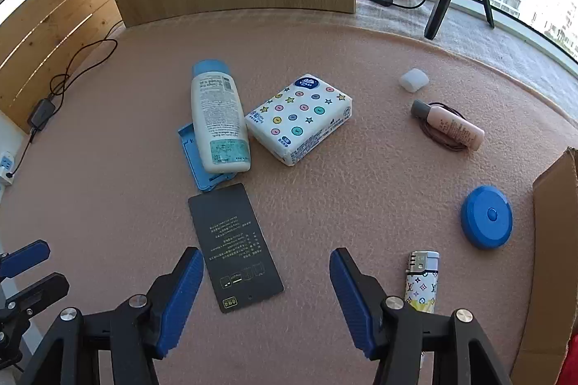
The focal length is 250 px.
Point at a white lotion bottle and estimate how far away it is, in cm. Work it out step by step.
Pixel: (219, 120)
Opposite edges: (192, 122), (243, 113)
Size in the image = √((243 - 192)² + (122 - 113)²) = 52 px
True size ≈ 4.6 cm
Depth = focal length × true size / size in the image = 250 × 4.6 / 52 = 22.1 cm
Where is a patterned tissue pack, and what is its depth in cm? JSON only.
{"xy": [299, 118], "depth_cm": 18.5}
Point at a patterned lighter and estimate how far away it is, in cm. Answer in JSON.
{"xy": [422, 281], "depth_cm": 13.2}
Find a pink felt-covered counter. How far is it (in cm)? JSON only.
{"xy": [346, 38], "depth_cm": 26.0}
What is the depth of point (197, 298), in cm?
17.3
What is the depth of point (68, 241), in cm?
23.0
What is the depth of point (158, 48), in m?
0.363
